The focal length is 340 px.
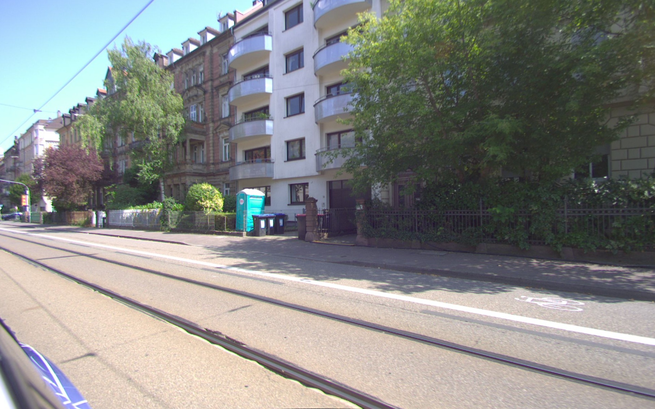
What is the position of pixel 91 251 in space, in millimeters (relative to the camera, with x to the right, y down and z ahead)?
(-8586, 1754, 12670)

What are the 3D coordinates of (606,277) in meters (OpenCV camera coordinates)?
(5.24, 1.33, 6.28)

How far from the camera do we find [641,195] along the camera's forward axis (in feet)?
24.9

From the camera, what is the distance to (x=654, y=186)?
24.7 feet

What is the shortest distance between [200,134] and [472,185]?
81.7 ft

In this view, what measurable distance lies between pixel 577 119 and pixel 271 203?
18.7 metres

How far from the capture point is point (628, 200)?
25.4 feet

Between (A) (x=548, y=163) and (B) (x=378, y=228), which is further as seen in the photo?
(B) (x=378, y=228)

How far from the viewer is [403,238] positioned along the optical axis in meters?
11.2

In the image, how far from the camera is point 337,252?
1101 centimetres

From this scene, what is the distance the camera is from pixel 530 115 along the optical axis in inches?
392

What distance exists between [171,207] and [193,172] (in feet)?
22.9

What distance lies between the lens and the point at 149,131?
84.2 ft

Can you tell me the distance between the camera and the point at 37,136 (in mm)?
73185

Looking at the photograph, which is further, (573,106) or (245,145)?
(245,145)

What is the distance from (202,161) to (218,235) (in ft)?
46.0

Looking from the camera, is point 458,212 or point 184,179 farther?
point 184,179

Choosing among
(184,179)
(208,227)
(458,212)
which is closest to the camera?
(458,212)

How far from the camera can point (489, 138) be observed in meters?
8.88

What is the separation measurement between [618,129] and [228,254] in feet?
37.3

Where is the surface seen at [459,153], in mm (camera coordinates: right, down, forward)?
(4211, -1492, 10455)

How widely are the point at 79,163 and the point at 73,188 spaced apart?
2.60 metres

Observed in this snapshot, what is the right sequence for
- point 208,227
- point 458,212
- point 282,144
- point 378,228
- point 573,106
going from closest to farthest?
point 573,106 → point 458,212 → point 378,228 → point 208,227 → point 282,144
